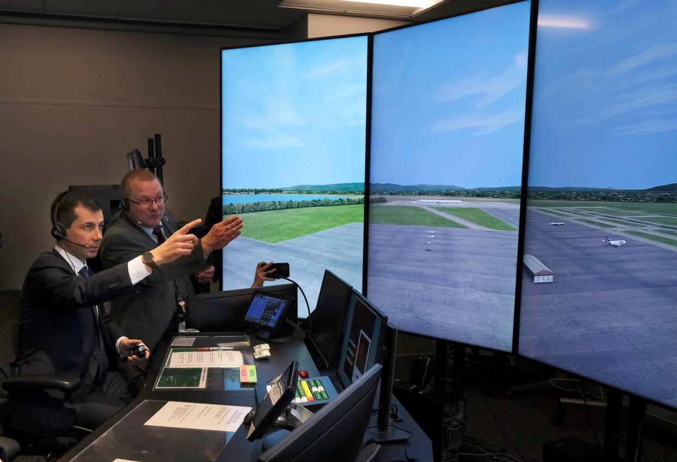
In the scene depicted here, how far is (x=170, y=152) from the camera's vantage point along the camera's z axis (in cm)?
525

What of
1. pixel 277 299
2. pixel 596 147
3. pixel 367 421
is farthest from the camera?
pixel 277 299

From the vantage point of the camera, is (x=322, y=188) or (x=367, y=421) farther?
(x=322, y=188)

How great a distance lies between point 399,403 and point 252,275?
1897 millimetres

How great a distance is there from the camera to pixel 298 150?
3502mm

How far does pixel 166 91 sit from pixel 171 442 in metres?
4.22

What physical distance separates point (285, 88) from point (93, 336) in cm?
195

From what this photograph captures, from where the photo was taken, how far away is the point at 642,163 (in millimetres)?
1961

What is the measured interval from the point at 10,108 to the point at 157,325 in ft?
10.7

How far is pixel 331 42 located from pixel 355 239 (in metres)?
1.21

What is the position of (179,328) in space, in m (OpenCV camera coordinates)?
(-0.81, 0.50, 2.77)

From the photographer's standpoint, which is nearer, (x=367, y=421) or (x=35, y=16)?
(x=367, y=421)

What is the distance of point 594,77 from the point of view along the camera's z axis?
6.95 feet

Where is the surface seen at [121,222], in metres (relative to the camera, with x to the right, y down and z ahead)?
(-1.12, -0.04, 2.78)

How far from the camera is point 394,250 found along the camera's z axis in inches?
121

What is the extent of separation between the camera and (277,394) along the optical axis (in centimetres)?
143

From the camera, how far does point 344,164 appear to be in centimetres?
331

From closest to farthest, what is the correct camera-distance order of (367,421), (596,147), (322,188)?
(367,421)
(596,147)
(322,188)

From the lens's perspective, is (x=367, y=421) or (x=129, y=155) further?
(x=129, y=155)

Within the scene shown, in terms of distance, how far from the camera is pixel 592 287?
219 centimetres

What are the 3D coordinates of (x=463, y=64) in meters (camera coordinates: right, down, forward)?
(0.62, -0.83, 2.69)

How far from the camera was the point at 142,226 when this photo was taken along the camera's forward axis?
281cm

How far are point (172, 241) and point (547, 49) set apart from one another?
69.6 inches
